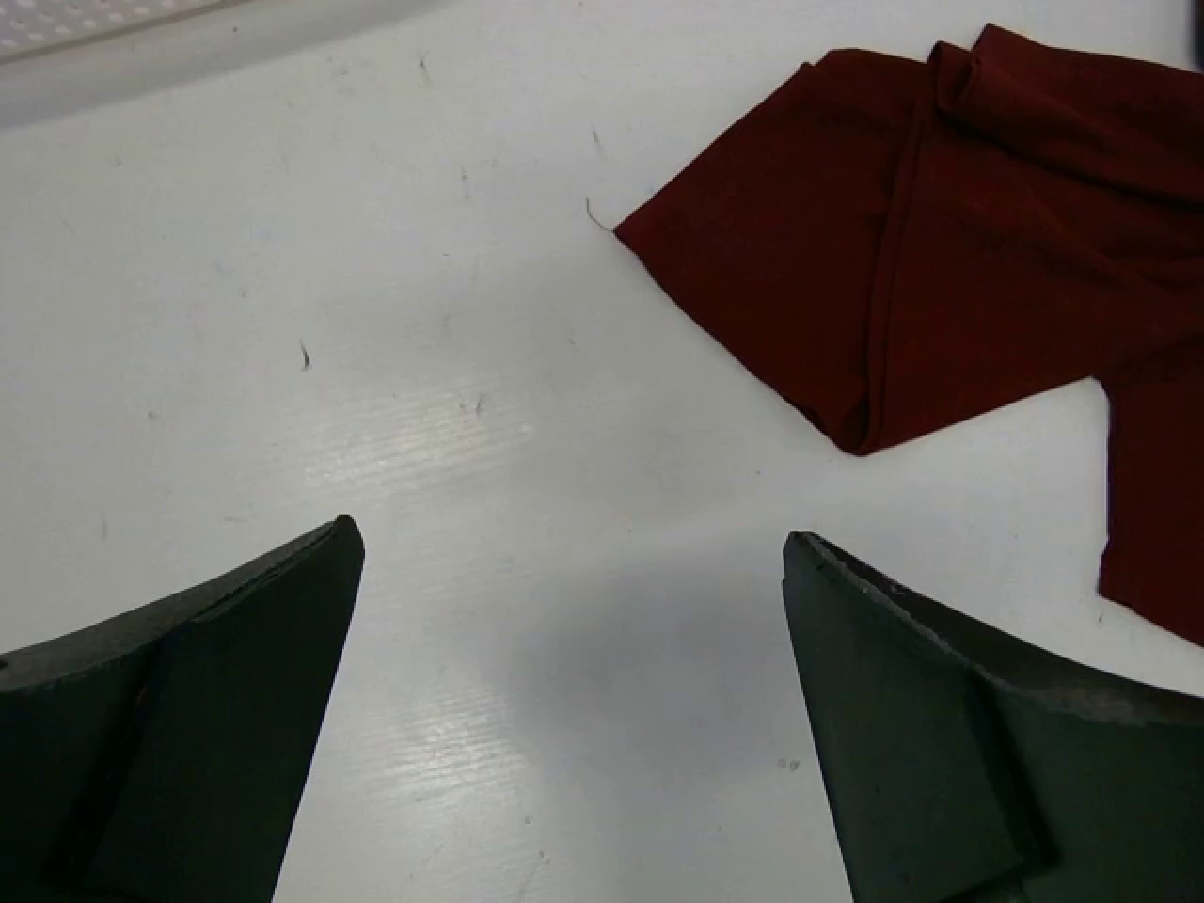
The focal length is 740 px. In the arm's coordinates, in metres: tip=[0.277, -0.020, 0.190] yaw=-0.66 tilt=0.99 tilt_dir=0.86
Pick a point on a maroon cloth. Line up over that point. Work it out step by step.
Maroon cloth: pixel (950, 236)
Where the gripper would land: (555, 540)
Error right in the picture ≈ 0.185 m
Error up in the picture ≈ 0.146 m
Picture right, in the arm's axes = (cos(yaw), sin(yaw)) = (cos(-0.66), sin(-0.66)) = (0.790, -0.613)
Picture up, in the arm's axes = (-sin(yaw), cos(yaw)) = (0.613, 0.790)
Move = error right × picture right + error up × picture up = 0.185 × (0.790, -0.613) + 0.146 × (0.613, 0.790) = (0.236, 0.002) m
Target = tip + move = (0.277, -0.020) + (0.236, 0.002) = (0.513, -0.018) m
Distance to move = √(0.236² + 0.002²) = 0.236 m
Lined up already (within 0.02 m)? 0.236 ≥ 0.02, so no
